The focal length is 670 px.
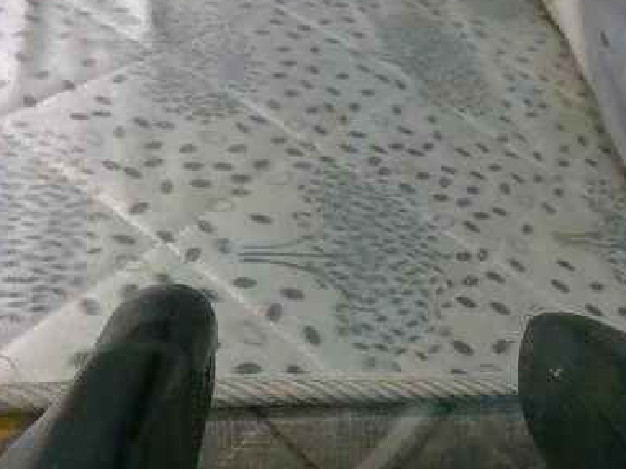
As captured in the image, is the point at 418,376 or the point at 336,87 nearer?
the point at 418,376

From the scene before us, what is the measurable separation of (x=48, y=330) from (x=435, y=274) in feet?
0.52

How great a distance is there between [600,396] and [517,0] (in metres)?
0.51

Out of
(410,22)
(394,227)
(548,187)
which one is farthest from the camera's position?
(410,22)

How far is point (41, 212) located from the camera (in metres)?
0.27

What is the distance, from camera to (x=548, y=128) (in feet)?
1.33

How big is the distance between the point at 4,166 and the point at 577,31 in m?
0.35

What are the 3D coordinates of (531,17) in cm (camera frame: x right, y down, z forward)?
(16.6, -16.3, 51.4)

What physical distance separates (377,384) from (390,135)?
0.512ft

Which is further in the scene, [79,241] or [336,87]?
[336,87]

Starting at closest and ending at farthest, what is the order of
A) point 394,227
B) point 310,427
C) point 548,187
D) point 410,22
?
point 310,427 < point 394,227 < point 548,187 < point 410,22

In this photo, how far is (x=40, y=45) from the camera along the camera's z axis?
1.150 feet

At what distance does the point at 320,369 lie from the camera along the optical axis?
0.24 meters

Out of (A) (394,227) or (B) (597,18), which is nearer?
(A) (394,227)

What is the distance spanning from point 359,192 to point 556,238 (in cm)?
10.1

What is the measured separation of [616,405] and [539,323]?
3.1cm

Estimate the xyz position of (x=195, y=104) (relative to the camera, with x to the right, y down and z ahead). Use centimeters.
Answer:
(-5.8, -6.4, 34.1)

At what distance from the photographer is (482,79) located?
428mm

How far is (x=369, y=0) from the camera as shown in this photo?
18.31 inches

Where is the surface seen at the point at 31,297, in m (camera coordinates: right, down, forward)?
(-0.101, 0.023, 0.242)

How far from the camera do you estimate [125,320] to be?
8.7 centimetres

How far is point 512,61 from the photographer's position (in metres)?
0.46

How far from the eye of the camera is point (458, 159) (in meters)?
0.35
